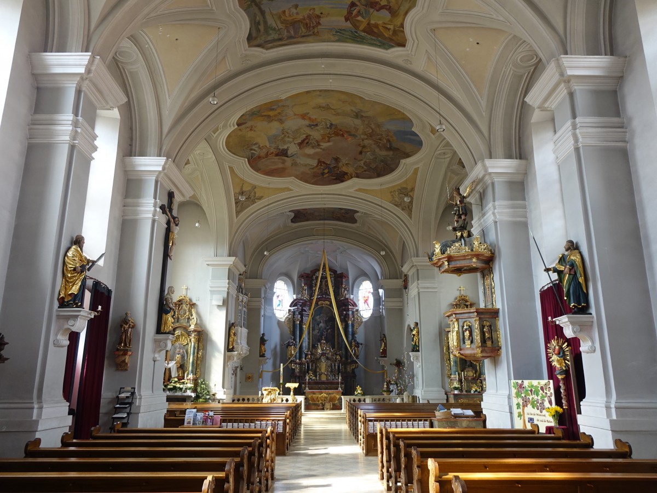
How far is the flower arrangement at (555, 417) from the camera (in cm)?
661.3
